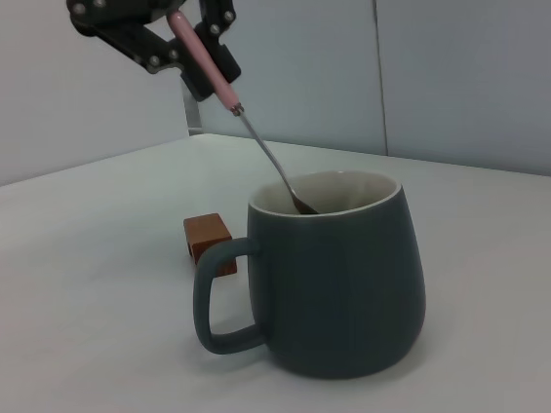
Operator: The cup width?
Robot: 11.4 cm
Operator: How far is the cup from me, looking through this camera?
Robot: 27.5 cm
